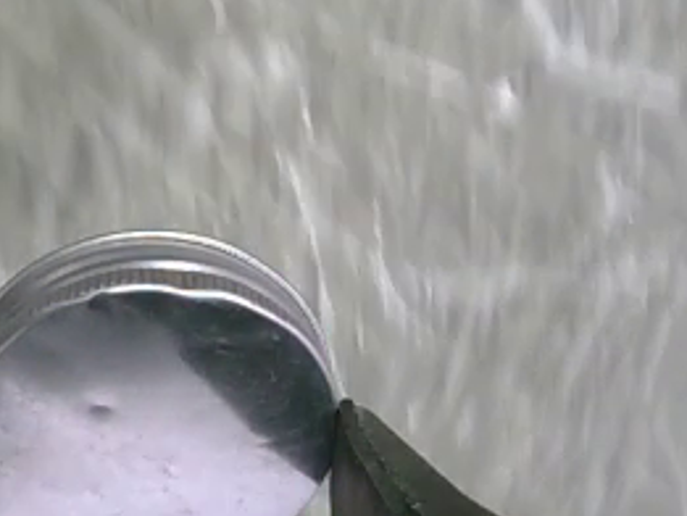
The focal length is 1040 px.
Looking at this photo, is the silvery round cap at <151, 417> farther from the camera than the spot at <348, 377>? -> No.
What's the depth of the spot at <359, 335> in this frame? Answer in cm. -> 48.6 centimeters.
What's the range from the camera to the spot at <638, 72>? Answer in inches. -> 22.4 inches.
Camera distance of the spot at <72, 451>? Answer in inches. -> 5.3 inches.
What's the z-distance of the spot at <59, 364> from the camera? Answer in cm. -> 12.8 centimeters.
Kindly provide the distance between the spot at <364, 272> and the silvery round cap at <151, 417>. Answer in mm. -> 351 millimeters.
